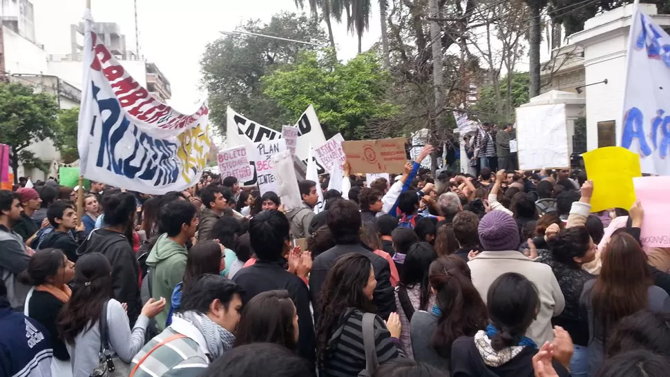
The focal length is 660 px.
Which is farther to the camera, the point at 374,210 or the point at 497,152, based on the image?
the point at 497,152

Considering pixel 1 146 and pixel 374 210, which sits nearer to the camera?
pixel 374 210

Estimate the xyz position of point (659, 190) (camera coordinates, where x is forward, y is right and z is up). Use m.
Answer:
(4.39, 2.17, -0.02)

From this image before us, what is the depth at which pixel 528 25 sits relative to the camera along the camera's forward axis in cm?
2244

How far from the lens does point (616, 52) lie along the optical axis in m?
14.8

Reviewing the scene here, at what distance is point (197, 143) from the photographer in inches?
362

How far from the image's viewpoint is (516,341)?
288 centimetres

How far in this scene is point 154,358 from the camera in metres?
2.59

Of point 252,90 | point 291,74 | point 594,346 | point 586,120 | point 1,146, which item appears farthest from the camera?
point 252,90

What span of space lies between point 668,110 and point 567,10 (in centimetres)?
1562

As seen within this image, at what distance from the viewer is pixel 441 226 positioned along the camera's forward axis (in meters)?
5.59

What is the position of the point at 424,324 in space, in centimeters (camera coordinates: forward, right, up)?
(351, 48, -73)

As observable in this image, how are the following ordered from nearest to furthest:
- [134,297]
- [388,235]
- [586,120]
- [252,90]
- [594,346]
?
[594,346]
[134,297]
[388,235]
[586,120]
[252,90]

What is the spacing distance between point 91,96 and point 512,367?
5.29 metres

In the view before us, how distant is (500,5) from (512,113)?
3685 mm

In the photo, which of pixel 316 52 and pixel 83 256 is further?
pixel 316 52

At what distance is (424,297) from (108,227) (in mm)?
2689

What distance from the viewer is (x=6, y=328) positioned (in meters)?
3.05

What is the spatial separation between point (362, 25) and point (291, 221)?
34648mm

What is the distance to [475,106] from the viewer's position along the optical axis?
20.1 meters

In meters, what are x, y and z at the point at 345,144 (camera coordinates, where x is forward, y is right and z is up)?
(10.99, 0.17, 0.73)

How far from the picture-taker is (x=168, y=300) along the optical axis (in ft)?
15.3

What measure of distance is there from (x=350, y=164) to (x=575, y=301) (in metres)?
7.32
